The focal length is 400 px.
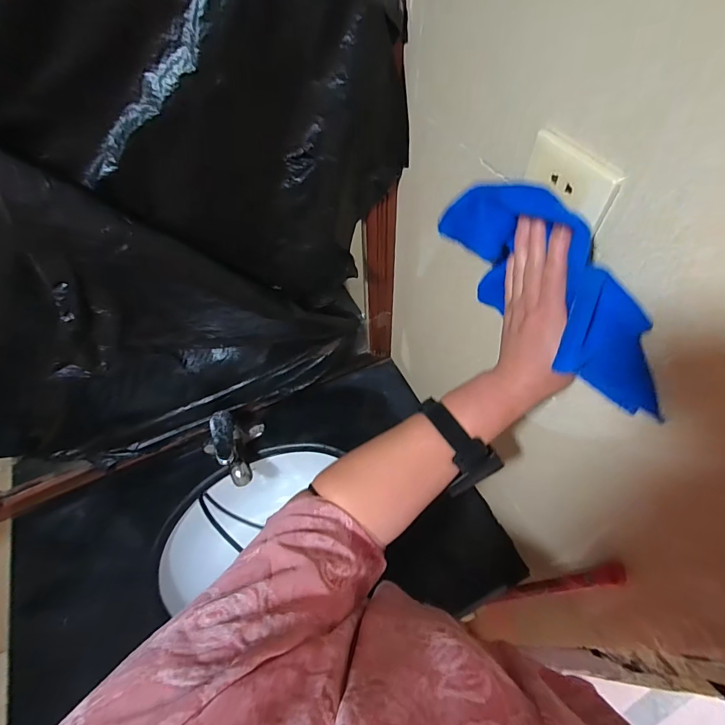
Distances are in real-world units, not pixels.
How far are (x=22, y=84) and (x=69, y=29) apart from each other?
6.6 centimetres

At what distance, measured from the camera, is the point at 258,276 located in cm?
58.3

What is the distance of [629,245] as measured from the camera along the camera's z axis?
30.3cm

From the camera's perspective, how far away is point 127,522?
82.6 centimetres

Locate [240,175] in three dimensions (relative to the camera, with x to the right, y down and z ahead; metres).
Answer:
(-0.149, -0.229, 0.491)

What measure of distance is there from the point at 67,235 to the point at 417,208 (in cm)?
44.5

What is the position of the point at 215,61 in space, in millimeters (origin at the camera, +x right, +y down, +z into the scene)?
(-145, -296, 394)

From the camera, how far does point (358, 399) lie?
90.8cm

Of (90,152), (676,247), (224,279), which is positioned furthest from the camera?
(224,279)

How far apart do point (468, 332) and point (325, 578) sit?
0.606 m

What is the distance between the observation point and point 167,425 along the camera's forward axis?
2.573 ft

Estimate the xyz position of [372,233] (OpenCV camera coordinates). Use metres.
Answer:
(0.017, -0.212, 0.658)

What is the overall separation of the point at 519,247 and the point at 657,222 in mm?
114

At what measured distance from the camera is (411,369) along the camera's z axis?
2.883 feet

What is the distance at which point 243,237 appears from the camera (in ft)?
1.768

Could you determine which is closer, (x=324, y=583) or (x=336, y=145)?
(x=324, y=583)

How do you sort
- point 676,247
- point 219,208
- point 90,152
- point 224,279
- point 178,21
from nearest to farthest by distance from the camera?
1. point 676,247
2. point 178,21
3. point 90,152
4. point 219,208
5. point 224,279

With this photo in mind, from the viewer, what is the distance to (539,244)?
35.5 cm

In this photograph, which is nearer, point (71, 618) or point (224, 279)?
point (224, 279)

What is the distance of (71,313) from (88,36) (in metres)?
0.274

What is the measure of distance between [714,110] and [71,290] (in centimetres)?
57.9

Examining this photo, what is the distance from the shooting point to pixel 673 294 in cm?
28.5

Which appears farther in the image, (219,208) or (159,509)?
(159,509)
